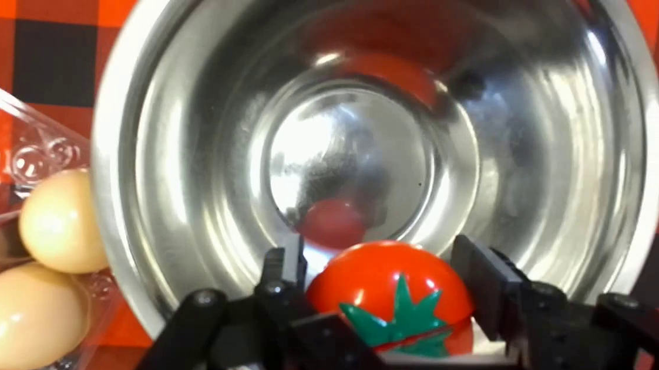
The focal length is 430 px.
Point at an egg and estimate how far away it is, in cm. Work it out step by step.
Location: (24, 324)
Opposite edges: (3, 273), (48, 364)
Apparent size = √((48 − 3)² + (364 − 273)²) = 102 px
Physical size ≈ 4.3 cm
Depth = focal length × physical size / apparent size = 430 × 4.3 / 102 = 18.1 cm
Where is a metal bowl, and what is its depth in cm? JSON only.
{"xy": [458, 115], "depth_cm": 20.9}
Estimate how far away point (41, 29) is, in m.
0.21
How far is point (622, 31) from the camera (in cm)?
15.8
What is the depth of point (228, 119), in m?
0.19
